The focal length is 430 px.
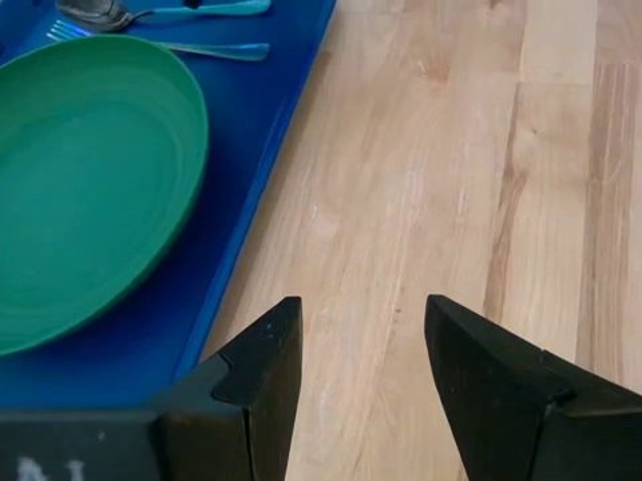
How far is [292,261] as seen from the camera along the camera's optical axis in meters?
0.275

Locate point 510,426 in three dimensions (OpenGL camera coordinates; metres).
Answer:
(0.029, -0.029, -0.066)

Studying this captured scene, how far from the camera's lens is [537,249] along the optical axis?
246 mm

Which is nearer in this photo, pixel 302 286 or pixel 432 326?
pixel 432 326

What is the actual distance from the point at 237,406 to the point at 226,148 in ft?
0.953

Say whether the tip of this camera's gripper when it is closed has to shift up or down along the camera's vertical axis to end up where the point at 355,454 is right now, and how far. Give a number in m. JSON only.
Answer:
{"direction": "down", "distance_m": 0.089}

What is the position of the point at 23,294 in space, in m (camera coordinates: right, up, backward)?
(-0.204, -0.037, -0.295)

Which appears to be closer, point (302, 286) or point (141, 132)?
point (302, 286)

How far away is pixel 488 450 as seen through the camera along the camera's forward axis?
0.074m

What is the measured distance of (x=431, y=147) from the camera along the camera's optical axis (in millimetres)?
291

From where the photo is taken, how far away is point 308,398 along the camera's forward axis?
0.236 metres

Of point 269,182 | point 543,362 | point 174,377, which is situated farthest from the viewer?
point 269,182

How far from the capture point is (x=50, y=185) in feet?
1.102

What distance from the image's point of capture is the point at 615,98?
0.913ft

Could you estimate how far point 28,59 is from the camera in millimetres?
345

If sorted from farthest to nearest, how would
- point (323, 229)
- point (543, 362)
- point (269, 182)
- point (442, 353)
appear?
point (269, 182)
point (323, 229)
point (442, 353)
point (543, 362)

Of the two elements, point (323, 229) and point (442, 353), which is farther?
point (323, 229)

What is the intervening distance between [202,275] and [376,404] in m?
0.136

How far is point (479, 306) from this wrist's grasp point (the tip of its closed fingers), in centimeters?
15.1

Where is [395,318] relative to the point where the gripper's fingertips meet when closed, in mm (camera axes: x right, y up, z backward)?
(31, -24, -136)

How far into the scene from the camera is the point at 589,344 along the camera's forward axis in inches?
8.62

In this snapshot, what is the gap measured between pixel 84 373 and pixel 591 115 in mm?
361

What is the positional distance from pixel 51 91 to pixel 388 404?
1.166 ft

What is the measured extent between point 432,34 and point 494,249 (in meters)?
0.187

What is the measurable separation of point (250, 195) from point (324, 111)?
95 mm

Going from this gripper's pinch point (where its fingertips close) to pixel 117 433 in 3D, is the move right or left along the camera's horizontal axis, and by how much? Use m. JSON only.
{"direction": "left", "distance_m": 0.028}

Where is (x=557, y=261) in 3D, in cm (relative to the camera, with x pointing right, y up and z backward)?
(13.2, -1.2, -24.0)
